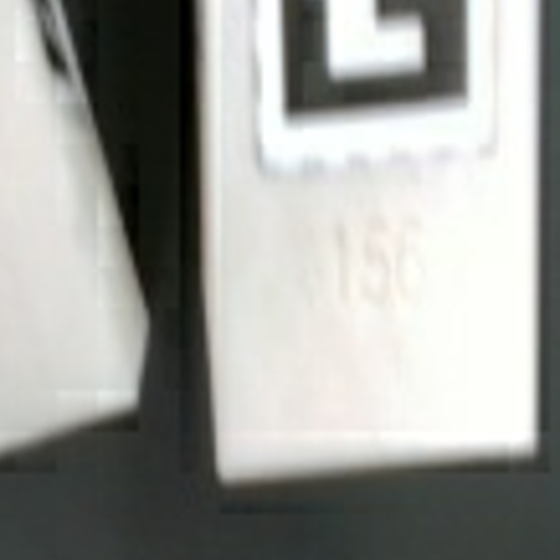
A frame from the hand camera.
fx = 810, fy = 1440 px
(1) What depth would a depth sensor at the camera report for pixel 285,290? Give it in centimeters. Round it.
Solution: about 9 centimetres
(2) Is pixel 120,480 out past 17 centimetres from the camera? Yes or no?
Solution: no
(3) depth from camera for pixel 300,151
Give it in centimeters. Round it.
Solution: about 8 centimetres
(4) Next, the distance between pixel 326,485 and pixel 500,218. Give it in centimeters. Round it.
Solution: about 4 centimetres
(5) I need to know: is pixel 326,485 nearer the camera than pixel 500,218 is? Yes or no?
Solution: no
(6) What's the depth to pixel 351,408? Give it in centimeters. Round it.
Solution: about 9 centimetres
(7) depth from camera for pixel 177,372
Give it in centimeters. Round it.
Solution: about 12 centimetres
